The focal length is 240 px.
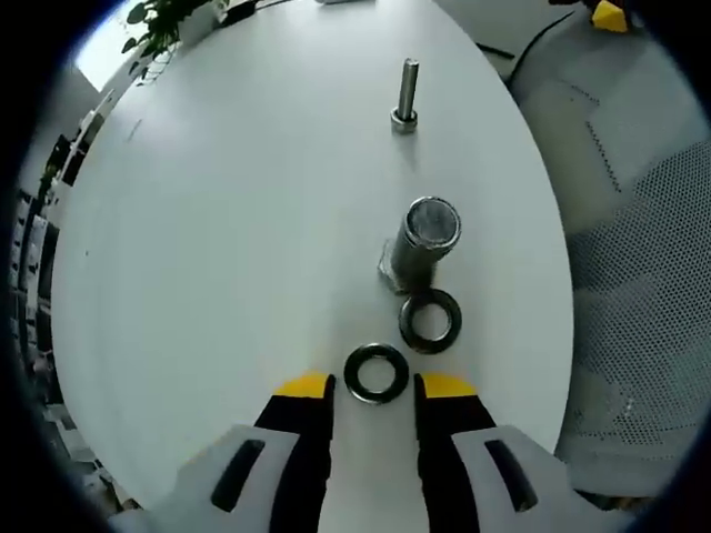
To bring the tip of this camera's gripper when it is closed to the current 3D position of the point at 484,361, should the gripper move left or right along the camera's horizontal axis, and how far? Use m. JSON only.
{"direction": "right", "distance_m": 0.074}

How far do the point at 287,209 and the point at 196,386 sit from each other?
0.498ft

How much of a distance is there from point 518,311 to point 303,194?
163mm

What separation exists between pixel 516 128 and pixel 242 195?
0.24m

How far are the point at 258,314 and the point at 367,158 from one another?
0.420ft

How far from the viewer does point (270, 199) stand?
148mm

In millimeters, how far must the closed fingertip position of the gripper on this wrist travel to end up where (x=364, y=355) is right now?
3

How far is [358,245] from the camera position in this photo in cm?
14.1

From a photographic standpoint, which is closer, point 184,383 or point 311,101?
point 184,383

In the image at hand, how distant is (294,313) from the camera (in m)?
0.14

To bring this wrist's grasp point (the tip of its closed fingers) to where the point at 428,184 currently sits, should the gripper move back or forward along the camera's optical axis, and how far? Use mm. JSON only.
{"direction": "forward", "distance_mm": 24}

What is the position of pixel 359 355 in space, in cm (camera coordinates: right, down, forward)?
(-0.6, 4.8, 12.6)

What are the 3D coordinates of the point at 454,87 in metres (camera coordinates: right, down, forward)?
(0.083, -0.181, 0.169)

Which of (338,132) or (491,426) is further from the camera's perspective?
(338,132)

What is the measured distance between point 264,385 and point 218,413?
5.5cm

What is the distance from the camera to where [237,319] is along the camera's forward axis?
134 mm

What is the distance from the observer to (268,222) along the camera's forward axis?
145 mm

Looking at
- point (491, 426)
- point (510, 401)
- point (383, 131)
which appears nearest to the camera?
point (491, 426)

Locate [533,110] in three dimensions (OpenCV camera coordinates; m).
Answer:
(0.191, -0.187, 0.176)

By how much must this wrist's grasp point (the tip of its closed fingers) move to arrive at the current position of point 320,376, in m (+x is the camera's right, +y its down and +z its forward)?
(-0.021, -0.001, -0.025)

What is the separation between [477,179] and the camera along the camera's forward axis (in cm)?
14.9

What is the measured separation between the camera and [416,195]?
146mm

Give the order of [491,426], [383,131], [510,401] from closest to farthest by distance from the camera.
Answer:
[491,426], [510,401], [383,131]

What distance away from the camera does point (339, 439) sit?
120 millimetres

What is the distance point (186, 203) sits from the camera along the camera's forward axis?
0.15 meters

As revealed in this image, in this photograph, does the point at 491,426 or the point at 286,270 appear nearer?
the point at 491,426

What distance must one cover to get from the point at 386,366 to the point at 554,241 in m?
0.15
